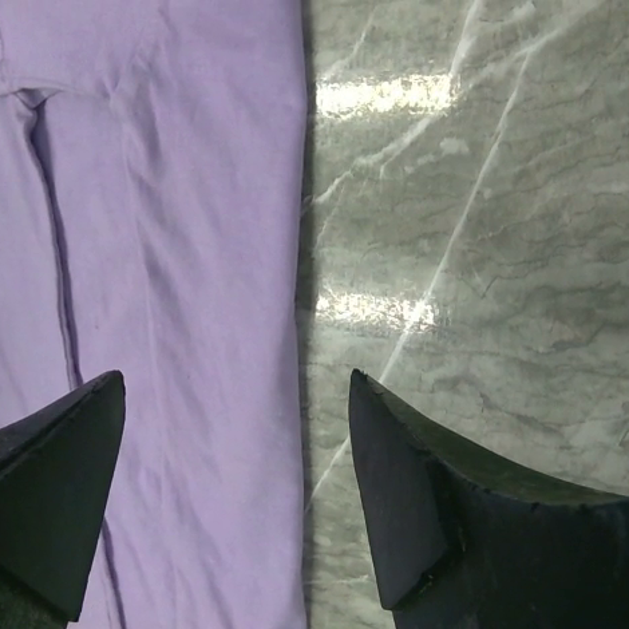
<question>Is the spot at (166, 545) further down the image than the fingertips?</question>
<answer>yes</answer>
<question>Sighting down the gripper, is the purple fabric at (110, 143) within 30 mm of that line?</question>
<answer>no</answer>
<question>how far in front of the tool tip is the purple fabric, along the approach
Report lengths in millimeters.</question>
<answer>134 mm</answer>
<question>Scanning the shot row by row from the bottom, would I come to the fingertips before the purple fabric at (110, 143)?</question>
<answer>yes</answer>
